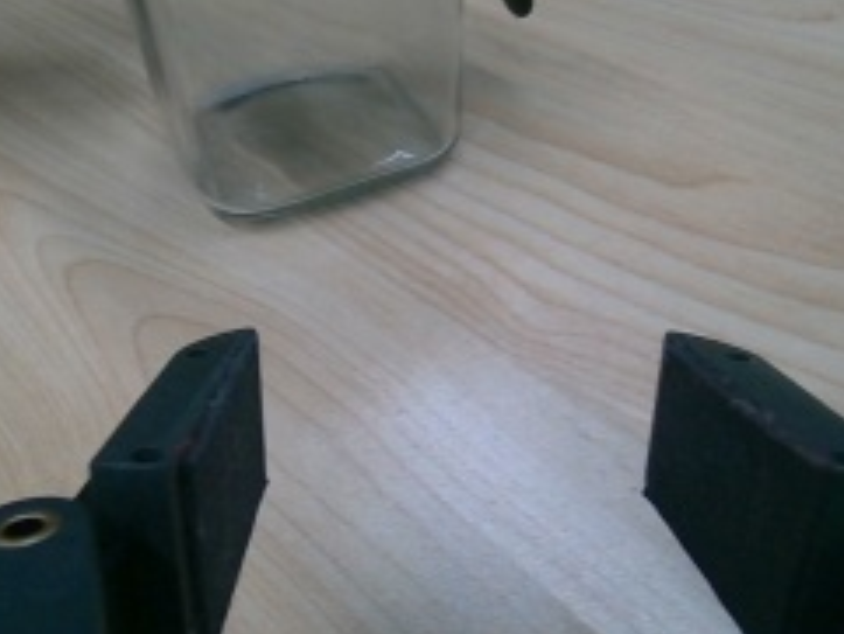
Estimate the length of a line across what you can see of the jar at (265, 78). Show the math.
True size ≈ 7.1 cm
Opposite edges: (152, 78), (460, 78)
Size in pixels = 460 - 152 = 308 px
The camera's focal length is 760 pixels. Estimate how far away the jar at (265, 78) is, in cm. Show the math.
Depth = focal length · true size / size in pixels = 760 · 7.1 / 308 = 17.5 cm
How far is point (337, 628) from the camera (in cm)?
12.4
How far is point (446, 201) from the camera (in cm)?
19.3
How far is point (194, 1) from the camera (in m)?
0.145
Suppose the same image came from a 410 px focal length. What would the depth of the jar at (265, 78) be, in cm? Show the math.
Depth = focal length · true size / size in pixels = 410 · 7.1 / 308 = 9.5 cm
